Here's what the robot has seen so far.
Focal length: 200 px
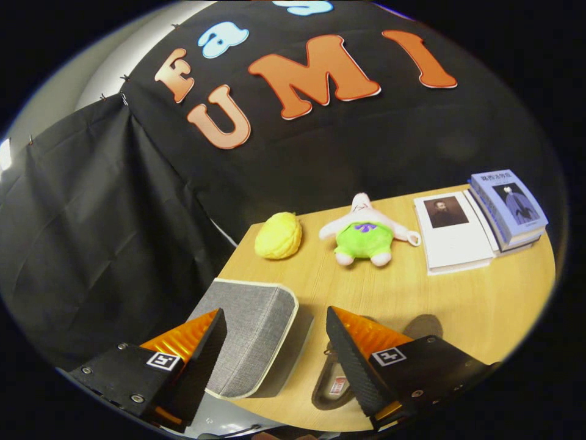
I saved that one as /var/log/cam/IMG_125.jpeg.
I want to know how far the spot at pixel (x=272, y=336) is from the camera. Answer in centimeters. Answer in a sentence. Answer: The camera is 27 cm from the spot at pixel (x=272, y=336).
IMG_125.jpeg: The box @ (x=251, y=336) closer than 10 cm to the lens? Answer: no
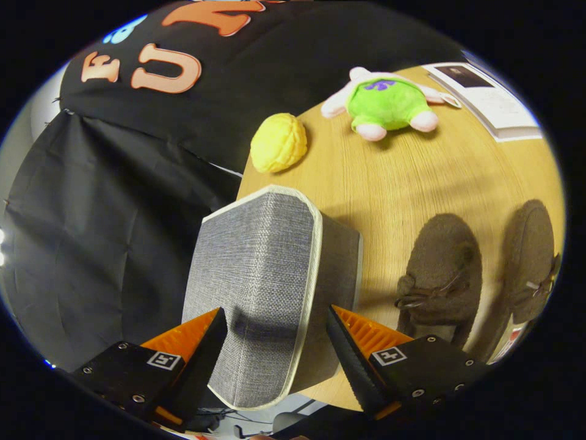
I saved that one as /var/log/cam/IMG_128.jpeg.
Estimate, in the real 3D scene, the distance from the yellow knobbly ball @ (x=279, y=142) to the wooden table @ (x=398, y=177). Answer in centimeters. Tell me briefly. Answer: Somewhere around 26 cm.
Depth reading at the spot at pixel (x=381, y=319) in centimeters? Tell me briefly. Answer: Looks like 22 cm.
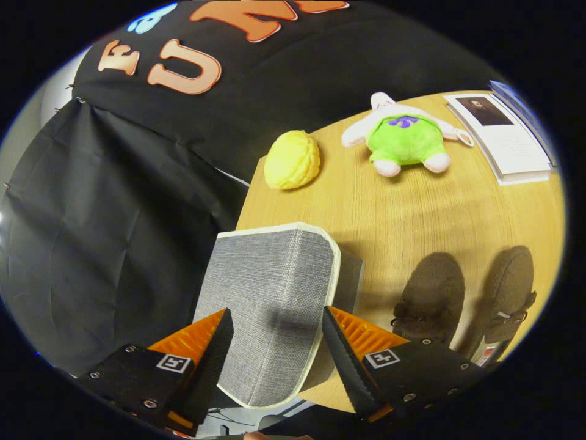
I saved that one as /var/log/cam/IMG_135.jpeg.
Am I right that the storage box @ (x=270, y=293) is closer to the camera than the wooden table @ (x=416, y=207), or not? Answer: yes
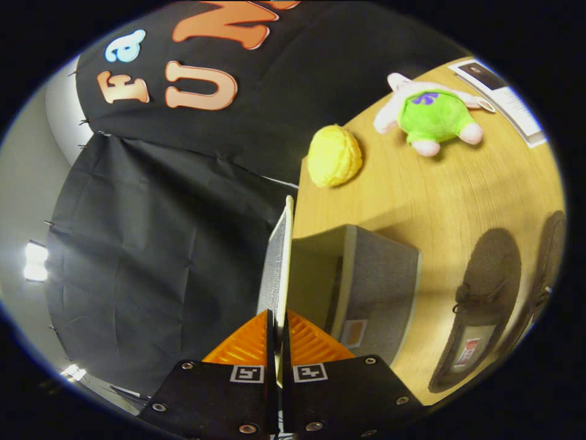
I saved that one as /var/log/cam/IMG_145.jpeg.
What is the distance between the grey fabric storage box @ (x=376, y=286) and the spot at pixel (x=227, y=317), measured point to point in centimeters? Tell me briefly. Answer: ~86 cm
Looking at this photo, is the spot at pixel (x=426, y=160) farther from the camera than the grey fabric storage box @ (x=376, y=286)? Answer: yes
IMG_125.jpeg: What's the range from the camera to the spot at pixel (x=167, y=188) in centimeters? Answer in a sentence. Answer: The depth is 95 cm.
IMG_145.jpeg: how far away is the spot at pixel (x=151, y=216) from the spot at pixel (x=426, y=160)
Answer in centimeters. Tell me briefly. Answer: Straight line: 108 cm.
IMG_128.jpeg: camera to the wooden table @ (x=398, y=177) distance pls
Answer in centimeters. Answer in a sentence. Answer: The camera is 28 cm from the wooden table @ (x=398, y=177).
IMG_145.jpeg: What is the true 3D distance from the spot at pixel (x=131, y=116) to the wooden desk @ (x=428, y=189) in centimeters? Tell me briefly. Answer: Looks like 128 cm.
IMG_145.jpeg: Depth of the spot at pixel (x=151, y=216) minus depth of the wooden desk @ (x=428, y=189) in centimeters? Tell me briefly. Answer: 52 cm.
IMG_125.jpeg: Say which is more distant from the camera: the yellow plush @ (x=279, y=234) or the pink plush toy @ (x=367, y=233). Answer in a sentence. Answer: The yellow plush sits farther back.
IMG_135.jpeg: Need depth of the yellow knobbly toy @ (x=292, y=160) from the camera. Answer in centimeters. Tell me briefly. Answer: Approximately 44 cm.
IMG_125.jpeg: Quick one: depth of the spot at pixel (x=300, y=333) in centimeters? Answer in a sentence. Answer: The spot at pixel (x=300, y=333) sits about 36 cm away.
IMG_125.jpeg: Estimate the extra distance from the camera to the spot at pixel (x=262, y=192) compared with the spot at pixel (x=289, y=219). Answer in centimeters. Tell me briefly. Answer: Close to 26 cm.
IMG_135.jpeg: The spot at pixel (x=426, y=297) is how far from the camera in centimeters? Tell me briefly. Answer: 18 cm or so.
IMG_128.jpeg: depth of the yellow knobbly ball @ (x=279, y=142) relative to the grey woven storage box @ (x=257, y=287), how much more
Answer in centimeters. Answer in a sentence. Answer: I'd say 26 cm.
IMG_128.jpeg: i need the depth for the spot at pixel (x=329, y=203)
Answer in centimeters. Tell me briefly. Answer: Looks like 37 cm.
